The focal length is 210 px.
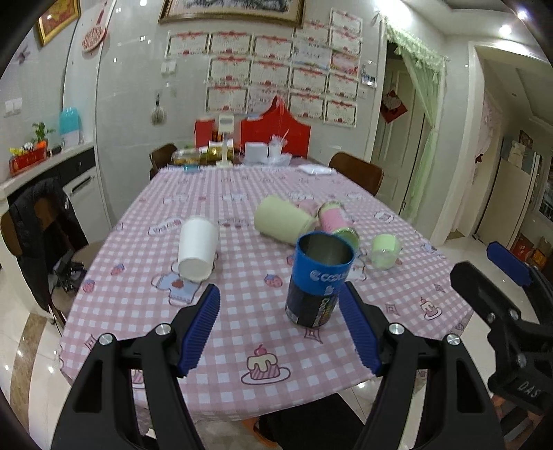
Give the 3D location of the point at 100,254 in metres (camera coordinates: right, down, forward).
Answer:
(-0.350, 0.045, 0.311)

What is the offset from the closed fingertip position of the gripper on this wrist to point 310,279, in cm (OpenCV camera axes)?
(3.4, 1.5, 8.4)

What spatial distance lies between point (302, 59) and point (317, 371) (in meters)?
1.585

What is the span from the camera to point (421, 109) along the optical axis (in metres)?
1.615

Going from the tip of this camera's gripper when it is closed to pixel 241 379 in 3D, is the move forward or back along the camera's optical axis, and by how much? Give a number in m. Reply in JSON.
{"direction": "forward", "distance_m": 0.058}

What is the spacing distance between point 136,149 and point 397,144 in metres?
2.501

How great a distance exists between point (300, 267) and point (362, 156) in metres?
1.654

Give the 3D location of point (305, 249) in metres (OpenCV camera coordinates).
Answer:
(0.033, 0.021, 0.251)

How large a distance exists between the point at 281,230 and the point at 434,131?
223.2 cm

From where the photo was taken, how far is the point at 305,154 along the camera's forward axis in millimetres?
1260

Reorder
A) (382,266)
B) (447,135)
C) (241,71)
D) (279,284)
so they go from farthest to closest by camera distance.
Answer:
1. (447,135)
2. (241,71)
3. (382,266)
4. (279,284)

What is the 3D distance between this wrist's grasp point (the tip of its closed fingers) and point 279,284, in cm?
20.0

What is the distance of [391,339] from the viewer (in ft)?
0.221

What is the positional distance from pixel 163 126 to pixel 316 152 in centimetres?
108.3

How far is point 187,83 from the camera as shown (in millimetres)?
1007

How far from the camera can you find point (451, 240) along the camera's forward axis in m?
2.144

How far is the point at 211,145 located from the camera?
0.964m

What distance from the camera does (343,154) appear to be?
3.788 feet

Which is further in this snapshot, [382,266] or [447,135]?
[447,135]

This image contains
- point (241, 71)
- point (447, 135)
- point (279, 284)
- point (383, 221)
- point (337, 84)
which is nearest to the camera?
point (279, 284)

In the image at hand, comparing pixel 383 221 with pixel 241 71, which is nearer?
pixel 383 221

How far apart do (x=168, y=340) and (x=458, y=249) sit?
9.792 feet

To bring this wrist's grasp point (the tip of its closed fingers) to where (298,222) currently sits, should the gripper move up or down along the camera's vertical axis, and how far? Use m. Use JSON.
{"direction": "up", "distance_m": 0.051}

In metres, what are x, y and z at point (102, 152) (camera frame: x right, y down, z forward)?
(-1.220, -0.549, 1.037)

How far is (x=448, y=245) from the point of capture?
2019 mm

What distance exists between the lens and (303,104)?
1263 millimetres

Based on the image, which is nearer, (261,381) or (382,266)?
(261,381)
